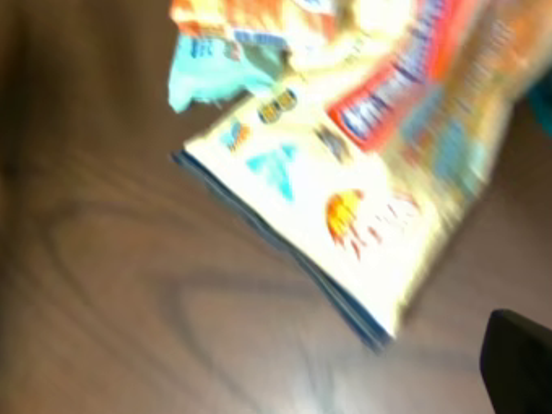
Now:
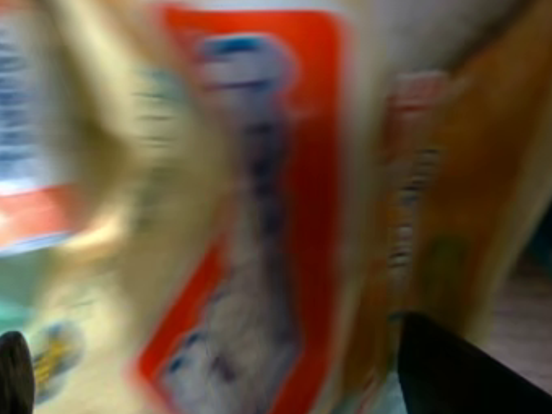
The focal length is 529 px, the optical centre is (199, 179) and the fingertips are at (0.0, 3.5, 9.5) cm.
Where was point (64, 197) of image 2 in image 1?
[328, 20]
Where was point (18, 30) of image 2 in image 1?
out of view
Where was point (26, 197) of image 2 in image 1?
[317, 15]
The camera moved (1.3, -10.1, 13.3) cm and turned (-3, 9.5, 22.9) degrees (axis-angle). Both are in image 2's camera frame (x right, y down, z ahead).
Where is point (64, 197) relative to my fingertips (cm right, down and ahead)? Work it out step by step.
Match in image 1: (328, 20)
Lens distortion: small
Without the rotation = (328, 20) rotated by (3, -9.5, -22.9) degrees = (165, -28)
Disparity in y = -28 - 197 = -225 px
Pixels from centre = -28 - 179 = -207 px
Depth = (focal length × move down - pixels from centre × move ahead) / disparity = (529 × (-10.1) - (-207) × 13.3) / (-225) = (-5342.9 - (-2753.1)) / (-225) = -2589.8 / (-225) = 11.5 cm
Right of the camera = (x - centre x) × depth / focal length = (64 - 199) × 11.5 / 529 = -2.9 cm
Down from the camera = (y - centre y) × depth / focal length = (197 - 179) × 11.5 / 529 = 0.4 cm
Offset = (right, down, depth) - fingertips = (-2.9, 0.4, 11.5) - (0.0, 3.5, 9.5) = (-2.9, -3.1, 2.0) cm
Would closing now pinch that exact spot? no
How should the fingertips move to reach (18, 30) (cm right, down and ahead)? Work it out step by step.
Match in image 1: out of view, so can't triangulate
Estimated depth ≈ 10.9 cm
Right of the camera = (x - centre x) × depth / focal length = (18 - 199) × 10.9 / 529 = -3.7 cm
Down from the camera = (y - centre y) × depth / focal length = (30 - 179) × 10.9 / 529 = -3.1 cm
Offset = (right, down, depth) - fingertips = (-3.7, -3.1, 10.9) - (0.0, 3.5, 9.5) = (-3.7, -6.6, 1.4) cm
Would closing now pinch that exact spot? no
